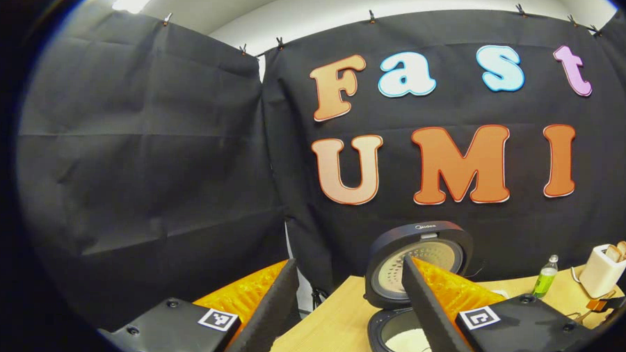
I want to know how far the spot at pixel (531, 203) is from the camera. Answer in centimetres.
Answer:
50 cm
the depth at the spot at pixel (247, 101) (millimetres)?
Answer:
1049 mm
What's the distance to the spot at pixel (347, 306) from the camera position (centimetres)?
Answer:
67 cm
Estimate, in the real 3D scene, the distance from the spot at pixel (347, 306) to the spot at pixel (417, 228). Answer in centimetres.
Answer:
54 cm
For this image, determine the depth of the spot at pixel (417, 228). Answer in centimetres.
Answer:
35 cm
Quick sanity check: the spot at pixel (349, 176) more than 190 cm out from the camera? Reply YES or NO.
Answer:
NO
